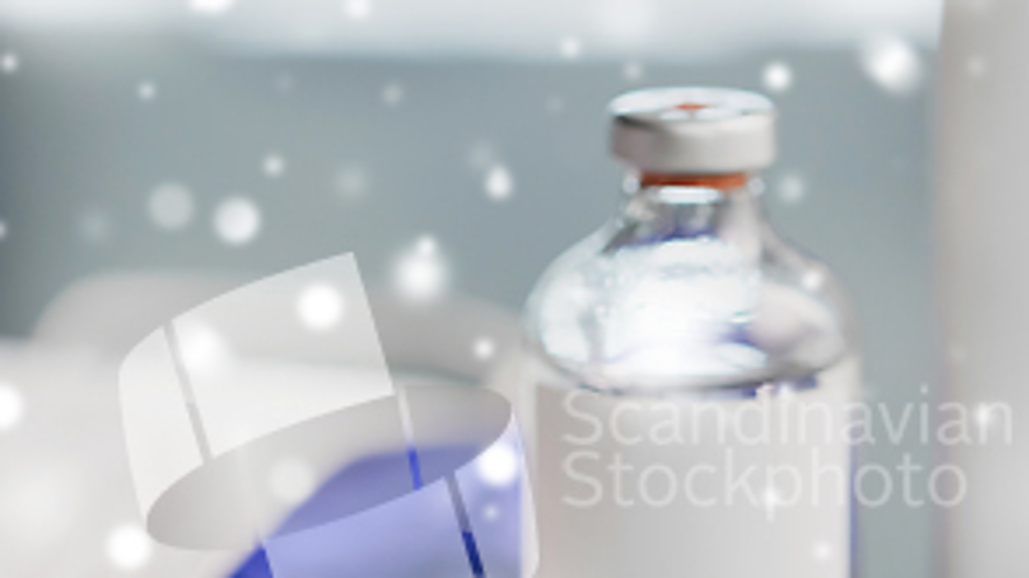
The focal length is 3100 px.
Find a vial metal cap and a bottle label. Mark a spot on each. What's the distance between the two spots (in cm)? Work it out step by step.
Vial metal cap: pixel (694, 131), depth: about 37.4 cm
Bottle label: pixel (698, 499), depth: about 37.9 cm
Difference in the image plane: about 4.4 cm
Depth difference = 37.9 - 37.4 = 0.5 cm
Total distance = sqrt(difference in the image plane^2 + depth difference^2) = sqrt(4.4^2 + 0.5^2) = 4.4 cm
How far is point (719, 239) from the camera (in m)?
0.393
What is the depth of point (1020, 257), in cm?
39.3
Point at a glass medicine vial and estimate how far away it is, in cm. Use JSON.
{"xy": [691, 425], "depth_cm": 37.8}
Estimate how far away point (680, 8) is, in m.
0.513
